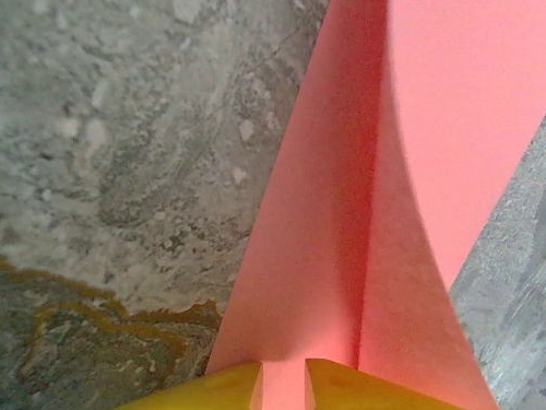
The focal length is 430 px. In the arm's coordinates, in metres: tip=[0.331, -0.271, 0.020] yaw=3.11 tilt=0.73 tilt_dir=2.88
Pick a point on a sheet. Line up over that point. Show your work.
Sheet: at (356, 232)
Going straight down, the gripper lands at: (268, 371)
Error right in the picture ≈ 0.024 m
Error up in the picture ≈ 0.028 m
Picture right, in the arm's axes = (cos(yaw), sin(yaw)) = (cos(3.11), sin(3.11)) = (-1.000, 0.032)
Picture up, in the arm's axes = (-sin(yaw), cos(yaw)) = (-0.032, -1.000)
Move = error right * picture right + error up * picture up = 0.024 * (-1.000, 0.032) + 0.028 * (-0.032, -1.000) = (-0.025, -0.027) m
New position = tip + move = (0.331, -0.271) + (-0.025, -0.027) = (0.306, -0.298) m
Distance to move = sqrt((-0.025)^2 + (-0.027)^2) = 0.037 m
Lined up before the move (within 0.02 m)? 0.037 >= 0.02, so no
